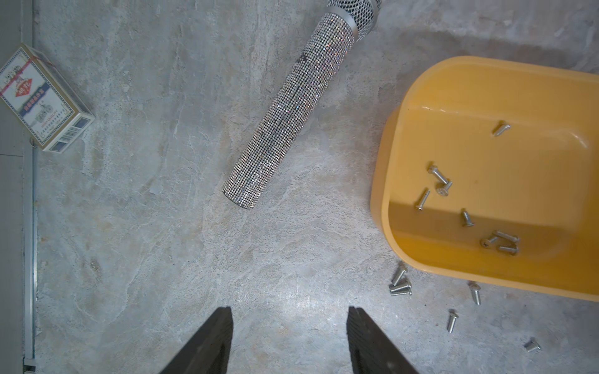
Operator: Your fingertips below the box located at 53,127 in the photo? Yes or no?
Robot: Yes.
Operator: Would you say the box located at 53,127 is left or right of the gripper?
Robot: I'd say left.
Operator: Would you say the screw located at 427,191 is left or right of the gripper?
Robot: I'd say right.
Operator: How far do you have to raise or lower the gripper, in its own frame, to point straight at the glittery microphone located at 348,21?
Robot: Shift 133 mm up.
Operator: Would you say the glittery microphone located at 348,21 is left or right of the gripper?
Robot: I'd say right.
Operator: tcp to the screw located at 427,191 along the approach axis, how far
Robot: The screw located at 427,191: 141 mm.
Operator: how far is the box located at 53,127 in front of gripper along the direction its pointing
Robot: Estimated 167 mm.
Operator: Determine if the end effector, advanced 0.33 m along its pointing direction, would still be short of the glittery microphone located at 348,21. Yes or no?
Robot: No
